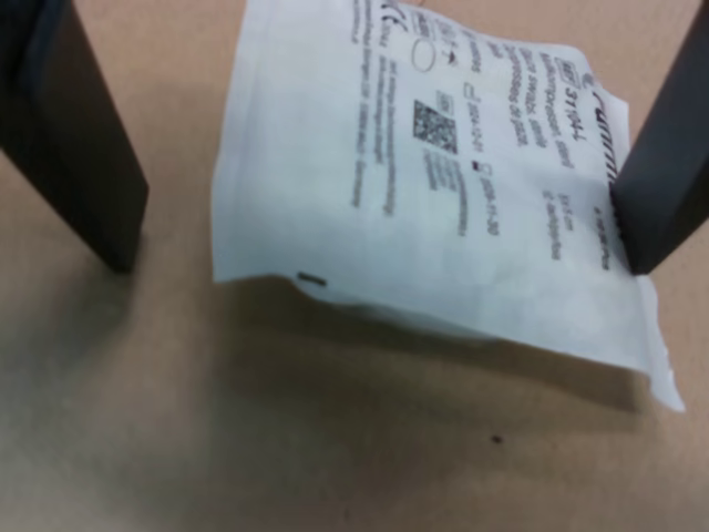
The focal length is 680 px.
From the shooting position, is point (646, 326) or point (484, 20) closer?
point (646, 326)

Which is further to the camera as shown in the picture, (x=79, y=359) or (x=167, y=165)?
(x=167, y=165)

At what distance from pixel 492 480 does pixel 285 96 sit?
70 millimetres

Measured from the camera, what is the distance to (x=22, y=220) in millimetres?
126

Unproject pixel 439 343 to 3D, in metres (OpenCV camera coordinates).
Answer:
(0.015, 0.014, 0.124)

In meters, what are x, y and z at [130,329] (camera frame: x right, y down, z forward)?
(-0.039, 0.011, 0.117)

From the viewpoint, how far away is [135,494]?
0.341 ft

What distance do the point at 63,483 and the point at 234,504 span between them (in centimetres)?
2.5

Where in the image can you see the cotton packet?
(443, 190)

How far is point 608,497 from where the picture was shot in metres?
0.114

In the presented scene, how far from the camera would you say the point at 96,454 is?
4.18 inches

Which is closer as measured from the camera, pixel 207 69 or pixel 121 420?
pixel 121 420

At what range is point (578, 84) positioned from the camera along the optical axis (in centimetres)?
13.2

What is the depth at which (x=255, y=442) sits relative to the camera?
0.362ft

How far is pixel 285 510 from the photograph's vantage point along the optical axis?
10.6 cm

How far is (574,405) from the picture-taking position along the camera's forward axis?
122 millimetres

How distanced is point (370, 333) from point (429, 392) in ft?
0.049

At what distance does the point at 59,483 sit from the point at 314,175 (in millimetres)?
60
